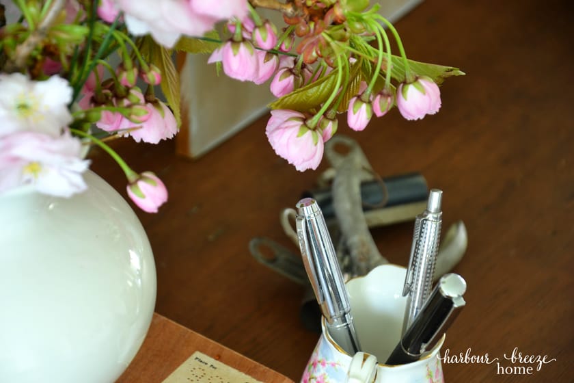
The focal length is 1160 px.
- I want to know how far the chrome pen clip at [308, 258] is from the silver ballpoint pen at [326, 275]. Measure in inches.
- 0.5 inches
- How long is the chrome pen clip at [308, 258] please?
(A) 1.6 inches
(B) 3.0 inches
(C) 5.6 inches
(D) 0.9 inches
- (A)
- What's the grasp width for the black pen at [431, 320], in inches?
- 0.5 inches
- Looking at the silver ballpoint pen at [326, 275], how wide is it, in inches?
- 0.6 inches
